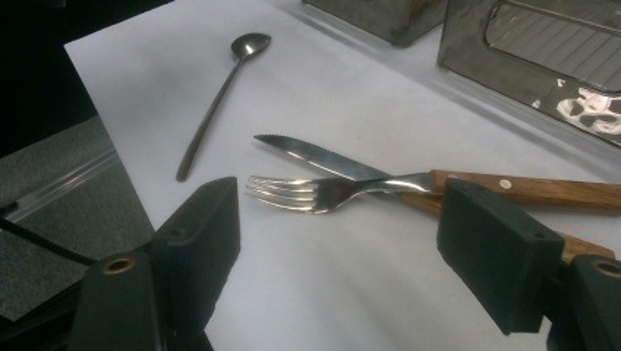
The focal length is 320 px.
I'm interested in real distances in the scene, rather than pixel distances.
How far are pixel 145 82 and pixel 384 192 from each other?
0.24 m

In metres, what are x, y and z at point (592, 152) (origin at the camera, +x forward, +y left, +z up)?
(0.189, -0.169, 0.014)

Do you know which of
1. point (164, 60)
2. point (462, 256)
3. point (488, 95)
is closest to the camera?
point (462, 256)

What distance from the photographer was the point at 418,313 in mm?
150

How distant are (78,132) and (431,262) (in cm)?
152.2

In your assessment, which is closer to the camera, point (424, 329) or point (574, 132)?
point (424, 329)

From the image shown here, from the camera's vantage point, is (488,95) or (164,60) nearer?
(488,95)

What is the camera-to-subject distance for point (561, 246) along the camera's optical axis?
0.07 m

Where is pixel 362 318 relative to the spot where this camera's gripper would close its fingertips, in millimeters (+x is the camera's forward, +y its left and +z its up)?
(40, -16, -62)

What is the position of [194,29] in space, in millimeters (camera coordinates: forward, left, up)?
(339, 124, 156)

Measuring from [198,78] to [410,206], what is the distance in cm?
21.6

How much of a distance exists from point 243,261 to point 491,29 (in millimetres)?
208

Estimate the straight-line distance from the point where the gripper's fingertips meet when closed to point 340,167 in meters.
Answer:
0.09

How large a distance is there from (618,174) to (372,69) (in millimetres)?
172

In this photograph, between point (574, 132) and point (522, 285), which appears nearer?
point (522, 285)

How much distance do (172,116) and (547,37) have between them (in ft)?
0.86

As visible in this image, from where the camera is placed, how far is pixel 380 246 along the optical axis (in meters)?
0.17

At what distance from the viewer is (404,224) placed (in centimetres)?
17.8

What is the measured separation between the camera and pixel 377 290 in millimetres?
159

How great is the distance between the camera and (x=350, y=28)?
0.30m

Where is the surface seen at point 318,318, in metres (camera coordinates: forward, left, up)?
(0.154, -0.004, -0.069)

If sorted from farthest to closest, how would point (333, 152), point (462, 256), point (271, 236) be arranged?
point (333, 152) → point (271, 236) → point (462, 256)

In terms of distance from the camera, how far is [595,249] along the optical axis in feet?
0.47

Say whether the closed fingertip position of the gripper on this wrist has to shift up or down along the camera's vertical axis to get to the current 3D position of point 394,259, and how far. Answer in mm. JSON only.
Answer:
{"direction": "down", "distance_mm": 38}

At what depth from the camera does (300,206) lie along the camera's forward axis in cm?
19.2

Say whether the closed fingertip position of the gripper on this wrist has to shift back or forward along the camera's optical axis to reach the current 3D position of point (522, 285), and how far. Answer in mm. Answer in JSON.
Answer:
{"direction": "back", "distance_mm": 43}

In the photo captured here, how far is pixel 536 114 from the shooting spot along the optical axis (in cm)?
21.1
